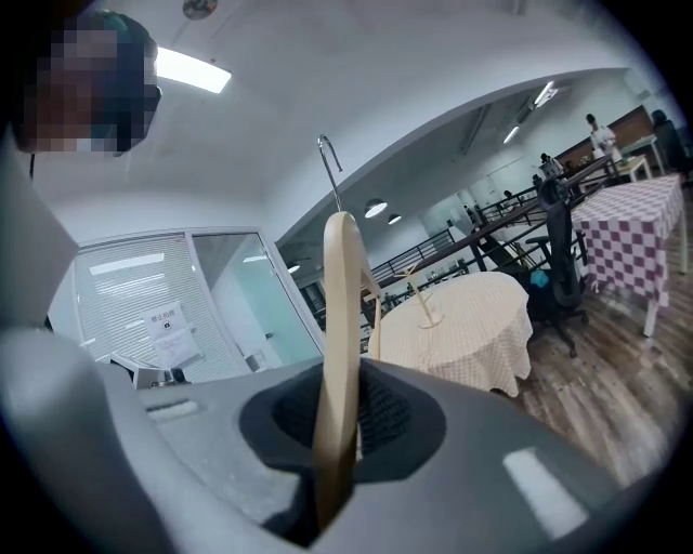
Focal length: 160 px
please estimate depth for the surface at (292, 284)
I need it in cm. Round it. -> Roughly 224 cm from the viewpoint.
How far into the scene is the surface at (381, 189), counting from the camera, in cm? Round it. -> Somewhere near 596 cm.
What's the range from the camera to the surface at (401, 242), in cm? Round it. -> The depth is 751 cm.
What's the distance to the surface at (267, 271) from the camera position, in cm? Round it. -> Approximately 218 cm.
